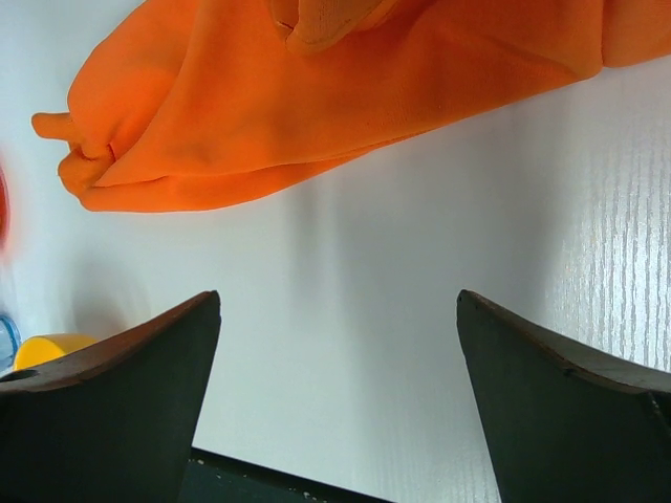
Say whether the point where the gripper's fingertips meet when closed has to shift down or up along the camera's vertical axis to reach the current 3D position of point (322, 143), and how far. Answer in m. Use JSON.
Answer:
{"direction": "up", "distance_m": 0.078}

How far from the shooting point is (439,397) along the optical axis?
0.243m

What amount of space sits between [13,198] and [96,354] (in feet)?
1.493

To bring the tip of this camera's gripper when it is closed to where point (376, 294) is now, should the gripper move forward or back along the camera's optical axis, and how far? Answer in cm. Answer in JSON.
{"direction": "forward", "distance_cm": 10.3}

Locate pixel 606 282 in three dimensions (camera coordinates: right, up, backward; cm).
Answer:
(12.8, -1.3, -19.6)

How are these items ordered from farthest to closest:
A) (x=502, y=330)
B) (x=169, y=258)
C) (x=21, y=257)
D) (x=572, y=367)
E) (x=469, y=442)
(x=21, y=257)
(x=169, y=258)
(x=469, y=442)
(x=502, y=330)
(x=572, y=367)

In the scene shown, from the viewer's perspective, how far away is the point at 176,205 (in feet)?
0.941

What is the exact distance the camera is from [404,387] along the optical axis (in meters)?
0.252

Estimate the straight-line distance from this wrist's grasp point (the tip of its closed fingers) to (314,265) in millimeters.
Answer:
122

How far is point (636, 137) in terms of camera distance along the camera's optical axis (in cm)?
18.2

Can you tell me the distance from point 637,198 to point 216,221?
25.6cm

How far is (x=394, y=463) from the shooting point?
0.263 metres

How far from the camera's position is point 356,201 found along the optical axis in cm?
25.0

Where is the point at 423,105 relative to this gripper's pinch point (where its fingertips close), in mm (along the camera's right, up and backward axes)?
(41, 89, -49)

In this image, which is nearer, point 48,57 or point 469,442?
point 469,442

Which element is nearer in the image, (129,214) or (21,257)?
(129,214)

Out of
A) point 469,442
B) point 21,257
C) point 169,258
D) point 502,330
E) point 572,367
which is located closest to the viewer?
point 572,367

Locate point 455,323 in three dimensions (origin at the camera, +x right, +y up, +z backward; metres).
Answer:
(0.065, -0.039, -0.232)

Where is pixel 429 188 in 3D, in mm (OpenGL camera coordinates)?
(50, 37, -228)

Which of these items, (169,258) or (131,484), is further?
(169,258)

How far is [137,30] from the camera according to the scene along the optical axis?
275mm

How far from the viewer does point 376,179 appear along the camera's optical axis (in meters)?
0.242

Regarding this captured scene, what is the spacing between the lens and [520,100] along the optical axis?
202 mm

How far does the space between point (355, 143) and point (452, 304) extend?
0.104 metres

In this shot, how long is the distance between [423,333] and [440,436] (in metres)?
0.064

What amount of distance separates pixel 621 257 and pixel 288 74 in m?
0.203

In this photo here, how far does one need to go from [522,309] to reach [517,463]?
129 mm
